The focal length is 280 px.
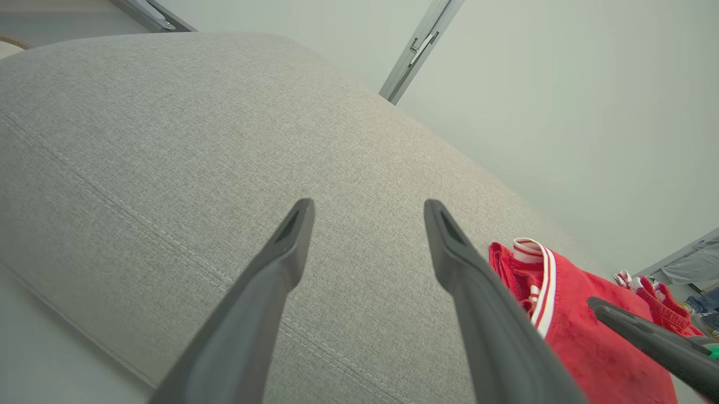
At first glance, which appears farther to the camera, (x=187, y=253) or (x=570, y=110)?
(x=570, y=110)

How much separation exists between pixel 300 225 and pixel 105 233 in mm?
183

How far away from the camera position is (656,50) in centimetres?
57.1

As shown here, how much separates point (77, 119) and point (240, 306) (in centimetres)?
24.8

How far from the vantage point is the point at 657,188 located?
670 mm

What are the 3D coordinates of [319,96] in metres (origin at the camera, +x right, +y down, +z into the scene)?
(-0.052, -0.128, 0.364)

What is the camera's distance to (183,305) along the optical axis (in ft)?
0.621

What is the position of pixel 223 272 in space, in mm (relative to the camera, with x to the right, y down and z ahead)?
(-95, 56, 193)

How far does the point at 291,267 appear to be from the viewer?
0.080m

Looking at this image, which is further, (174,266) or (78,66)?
(78,66)

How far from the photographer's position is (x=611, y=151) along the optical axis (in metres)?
0.683

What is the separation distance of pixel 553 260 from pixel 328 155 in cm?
23.8

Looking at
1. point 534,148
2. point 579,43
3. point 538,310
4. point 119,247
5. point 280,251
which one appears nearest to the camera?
point 280,251

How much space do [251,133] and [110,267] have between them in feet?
0.490

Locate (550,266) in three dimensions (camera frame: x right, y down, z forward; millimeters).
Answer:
(175, 67, 249)

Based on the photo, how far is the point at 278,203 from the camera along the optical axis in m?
0.228

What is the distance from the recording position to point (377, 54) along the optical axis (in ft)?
2.541

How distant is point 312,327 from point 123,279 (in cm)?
13.7

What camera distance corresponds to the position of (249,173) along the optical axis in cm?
23.3

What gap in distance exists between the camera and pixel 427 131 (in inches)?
19.43

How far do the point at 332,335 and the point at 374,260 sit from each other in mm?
67

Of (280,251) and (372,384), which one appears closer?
(280,251)

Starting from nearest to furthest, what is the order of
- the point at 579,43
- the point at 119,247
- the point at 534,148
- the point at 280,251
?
the point at 280,251 < the point at 119,247 < the point at 579,43 < the point at 534,148
